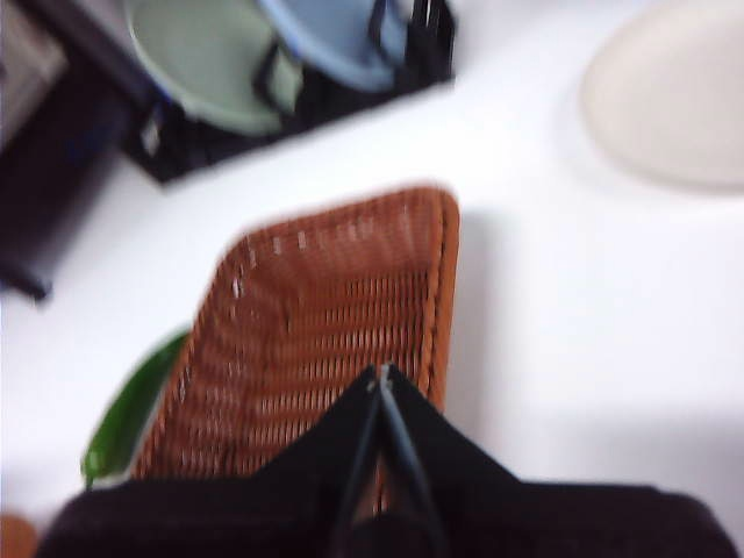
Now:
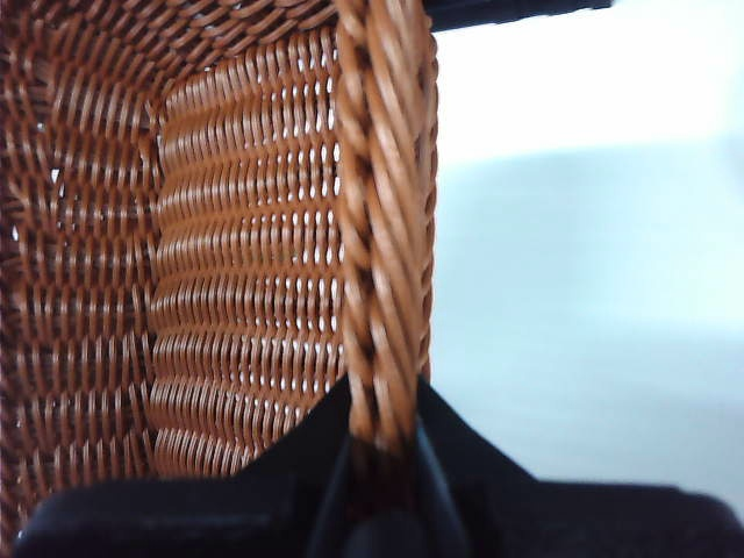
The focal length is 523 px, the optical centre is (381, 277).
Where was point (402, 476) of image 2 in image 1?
on the gripper
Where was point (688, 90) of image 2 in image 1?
[527, 123]
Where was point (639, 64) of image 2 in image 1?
[487, 114]
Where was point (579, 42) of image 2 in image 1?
[439, 109]
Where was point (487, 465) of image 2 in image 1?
on the gripper
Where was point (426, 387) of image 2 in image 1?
on the gripper
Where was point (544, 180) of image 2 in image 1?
hidden
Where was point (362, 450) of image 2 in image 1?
on the gripper
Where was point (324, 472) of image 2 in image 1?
on the gripper
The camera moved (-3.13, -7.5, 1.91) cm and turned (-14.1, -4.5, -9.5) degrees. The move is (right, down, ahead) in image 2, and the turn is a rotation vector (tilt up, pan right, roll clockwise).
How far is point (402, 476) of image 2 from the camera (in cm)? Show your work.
Match in image 1: it moves with the camera, so can't triangulate
Depth by eye ≈ 9.8 cm
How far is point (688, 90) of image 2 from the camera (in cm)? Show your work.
Match in image 1: (527, 123)
Lens distortion: small
With the camera's turn undone = (527, 123) rotated by (14.1, 4.5, 9.5) degrees = (630, -3)
Shift in y = -3 - 90 = -93 px
Pixels from centre = -3 - 277 = -280 px
Depth = (focal length × move down - pixels from centre × move ahead) / shift = (523 × (-7.5) - (-280) × 1.91) / (-93) = (-3922.5 - (-534.8)) / (-93) = -3387.7 / (-93) = 36.4 cm
